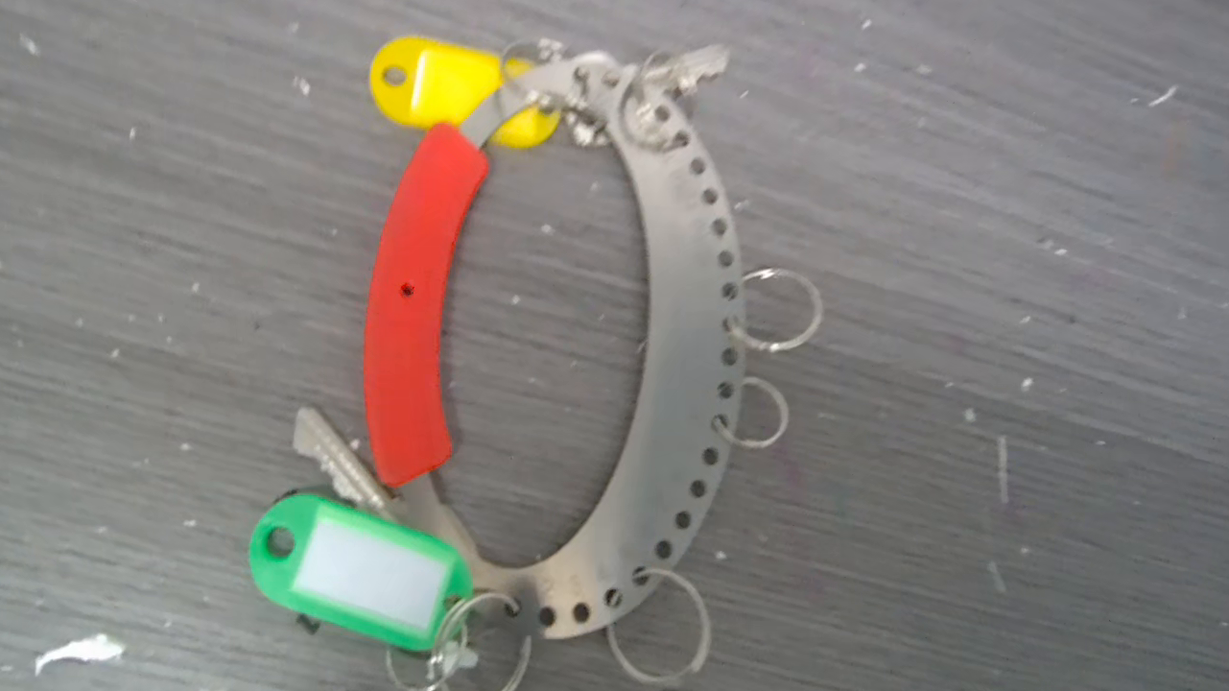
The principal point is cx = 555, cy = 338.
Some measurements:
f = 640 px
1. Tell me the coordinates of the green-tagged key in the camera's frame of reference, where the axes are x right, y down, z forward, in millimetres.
-38, 43, 141
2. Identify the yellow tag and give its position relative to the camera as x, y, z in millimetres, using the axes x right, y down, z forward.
-23, -65, 163
